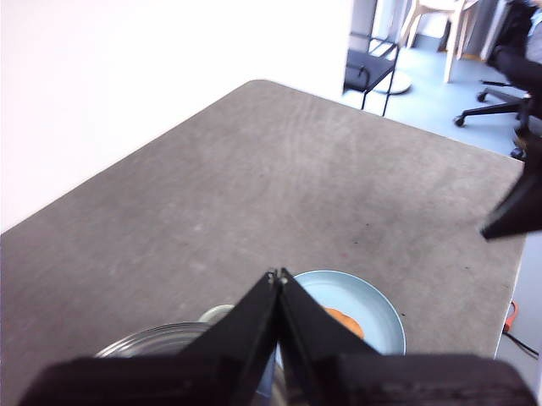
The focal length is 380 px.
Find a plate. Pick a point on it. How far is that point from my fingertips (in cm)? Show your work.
Where the fingertips would meet: pixel (277, 281), depth ≈ 13.3 cm
Plate: pixel (335, 289), depth ≈ 60.0 cm
Ahead = object depth - fingertip depth = 60.0 - 13.3 = 46.7 cm
Right of the fingertips ≈ 9.1 cm
Down from the fingertips ≈ 10.8 cm
Distance = sqrt(ahead^2 + right^2 + down^2) = sqrt(46.7^2 + 9.1^2 + 10.8^2) = 48.8 cm
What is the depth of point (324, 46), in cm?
149.1
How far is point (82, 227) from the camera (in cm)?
70.0
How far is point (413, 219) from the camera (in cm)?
71.4
